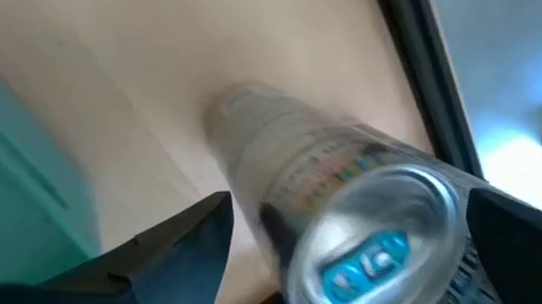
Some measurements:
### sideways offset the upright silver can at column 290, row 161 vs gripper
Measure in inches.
Roughly 0.7 in to the left.

